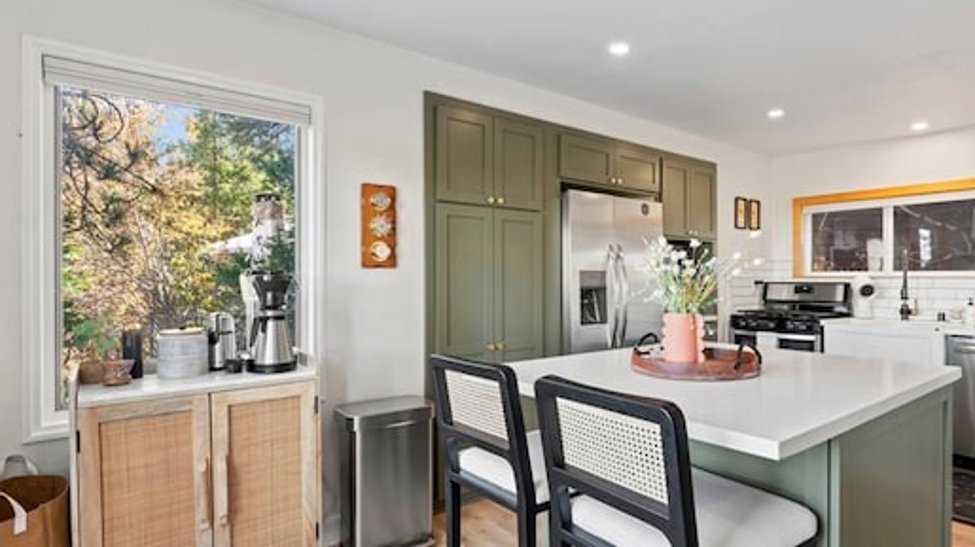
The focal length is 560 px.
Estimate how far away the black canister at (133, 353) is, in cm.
209.2
